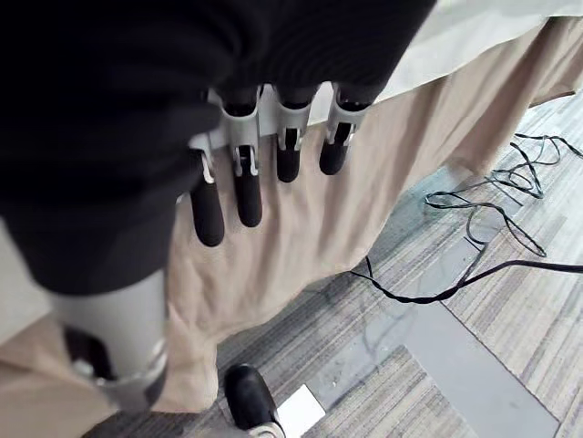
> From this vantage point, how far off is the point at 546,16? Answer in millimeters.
~244 mm
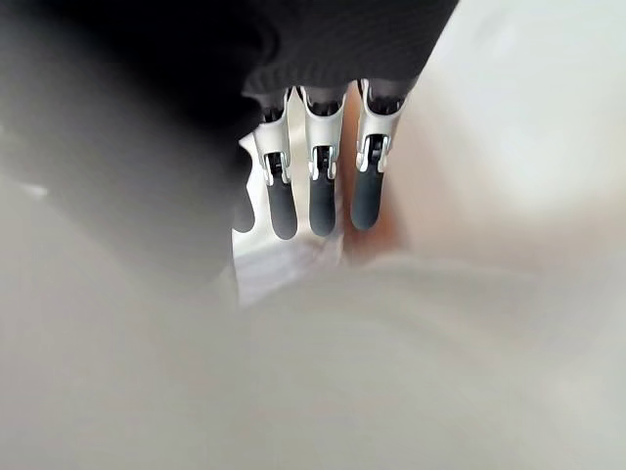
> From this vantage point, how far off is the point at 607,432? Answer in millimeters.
~223 mm
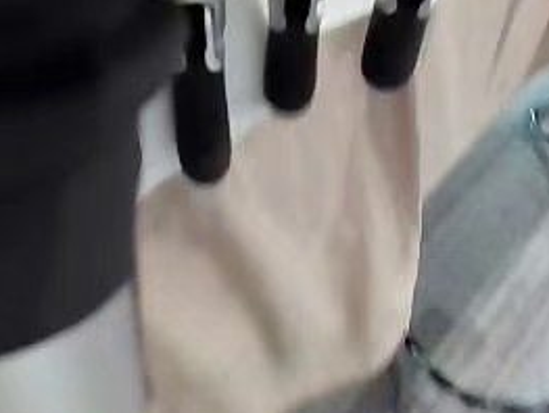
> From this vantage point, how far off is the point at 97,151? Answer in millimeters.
~63 mm
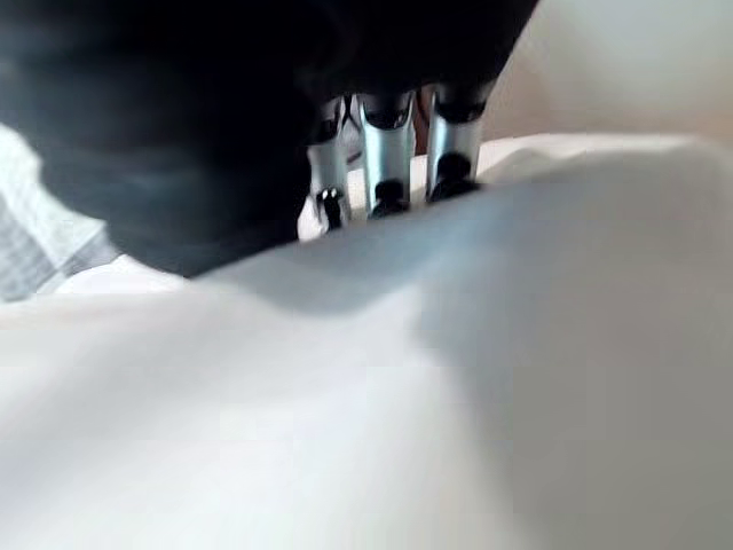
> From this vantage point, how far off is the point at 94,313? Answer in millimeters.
~103 mm
